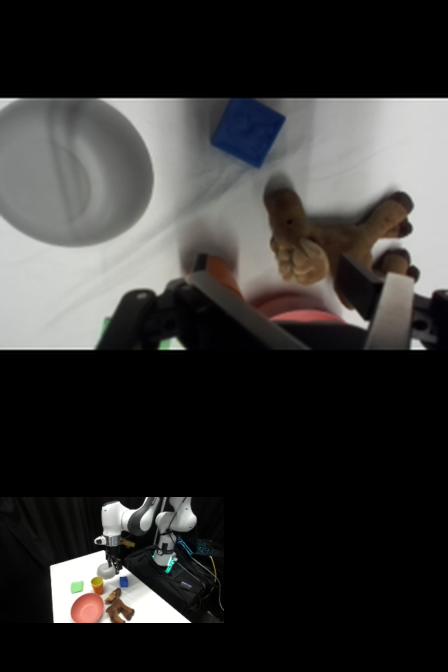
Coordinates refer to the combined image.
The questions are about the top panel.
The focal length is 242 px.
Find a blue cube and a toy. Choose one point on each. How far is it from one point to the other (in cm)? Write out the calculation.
Blue cube: pixel (247, 130), depth ≈ 23.9 cm
Toy: pixel (331, 240), depth ≈ 28.5 cm
Offset in the image plane ≈ 15.2 cm
Depth offset = 28.5 - 23.9 = 4.6 cm
Straight-line distance = √(offset in the image plane² + depth offset²) = √(15.2² + 4.6²) = 15.9 cm
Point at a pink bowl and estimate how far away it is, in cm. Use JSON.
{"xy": [291, 301], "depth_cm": 33.2}
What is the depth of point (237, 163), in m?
0.296
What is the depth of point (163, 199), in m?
0.304
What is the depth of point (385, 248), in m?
0.345
